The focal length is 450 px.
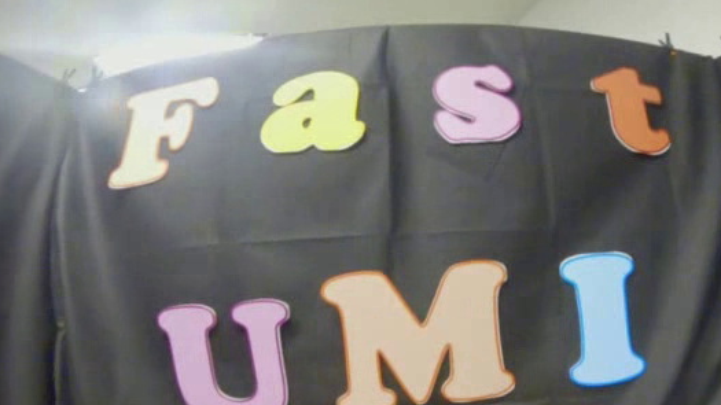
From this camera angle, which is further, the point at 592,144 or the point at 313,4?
the point at 313,4

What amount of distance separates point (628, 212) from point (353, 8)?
88.04 inches

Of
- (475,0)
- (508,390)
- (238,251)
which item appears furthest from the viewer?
(475,0)

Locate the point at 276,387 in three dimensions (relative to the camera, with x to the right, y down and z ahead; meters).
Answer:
(-0.179, 0.407, 0.814)

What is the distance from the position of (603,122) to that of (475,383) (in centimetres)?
75.3

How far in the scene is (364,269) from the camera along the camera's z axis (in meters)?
0.869

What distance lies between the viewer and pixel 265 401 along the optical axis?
0.807 m

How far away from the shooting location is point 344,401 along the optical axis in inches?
31.04

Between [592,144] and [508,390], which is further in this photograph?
[592,144]

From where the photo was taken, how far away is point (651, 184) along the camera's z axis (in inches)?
35.38

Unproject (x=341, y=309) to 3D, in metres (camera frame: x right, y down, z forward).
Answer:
(-0.040, 0.234, 0.848)

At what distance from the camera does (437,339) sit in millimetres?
811

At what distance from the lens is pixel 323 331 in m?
0.840

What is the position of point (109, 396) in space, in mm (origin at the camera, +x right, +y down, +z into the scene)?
(-599, 441, 826)

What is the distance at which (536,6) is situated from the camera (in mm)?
2322

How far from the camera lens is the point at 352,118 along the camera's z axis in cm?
98.1

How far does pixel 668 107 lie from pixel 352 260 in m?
0.914

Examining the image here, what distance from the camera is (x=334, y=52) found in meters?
1.053

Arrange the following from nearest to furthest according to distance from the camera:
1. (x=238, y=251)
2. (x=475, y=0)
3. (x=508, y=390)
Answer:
(x=508, y=390)
(x=238, y=251)
(x=475, y=0)

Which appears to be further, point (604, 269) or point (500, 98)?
point (500, 98)

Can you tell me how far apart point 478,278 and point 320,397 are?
0.415 meters

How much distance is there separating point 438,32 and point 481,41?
0.108 meters

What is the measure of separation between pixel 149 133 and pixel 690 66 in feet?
4.592
